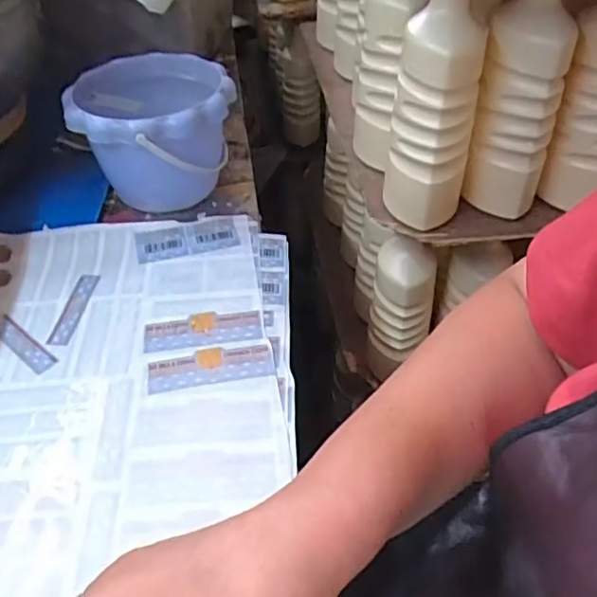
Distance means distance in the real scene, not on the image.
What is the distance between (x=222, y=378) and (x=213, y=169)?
0.765 feet

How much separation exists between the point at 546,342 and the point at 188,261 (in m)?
0.34

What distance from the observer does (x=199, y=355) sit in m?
0.48

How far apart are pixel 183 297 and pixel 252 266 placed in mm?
71

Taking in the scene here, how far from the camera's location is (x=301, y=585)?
0.708 ft

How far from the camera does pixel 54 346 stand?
0.49m

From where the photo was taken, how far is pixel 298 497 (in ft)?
0.80

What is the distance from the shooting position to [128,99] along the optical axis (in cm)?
63.3

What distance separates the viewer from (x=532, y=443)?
0.803 feet

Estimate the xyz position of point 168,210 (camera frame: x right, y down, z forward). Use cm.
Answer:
(-13.3, -8.9, 62.2)

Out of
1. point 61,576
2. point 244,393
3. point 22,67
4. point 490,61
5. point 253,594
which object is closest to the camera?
point 253,594

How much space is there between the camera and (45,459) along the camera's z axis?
0.41 meters

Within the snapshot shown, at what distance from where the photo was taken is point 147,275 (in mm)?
548

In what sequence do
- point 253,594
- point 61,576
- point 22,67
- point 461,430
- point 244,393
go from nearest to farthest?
point 253,594 → point 461,430 → point 61,576 → point 244,393 → point 22,67

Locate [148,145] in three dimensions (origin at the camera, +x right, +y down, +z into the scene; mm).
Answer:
(-130, -133, 530)

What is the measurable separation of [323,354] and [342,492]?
3.429ft

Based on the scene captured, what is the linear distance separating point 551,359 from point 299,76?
1.03 m

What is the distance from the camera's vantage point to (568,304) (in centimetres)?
29.3

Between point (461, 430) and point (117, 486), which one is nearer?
point (461, 430)

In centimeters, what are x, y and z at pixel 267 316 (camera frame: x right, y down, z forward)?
(-2.6, 1.5, 50.8)

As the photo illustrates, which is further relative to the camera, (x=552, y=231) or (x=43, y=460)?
(x=43, y=460)

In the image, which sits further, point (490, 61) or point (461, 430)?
point (490, 61)

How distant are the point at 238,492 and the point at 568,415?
8.72 inches
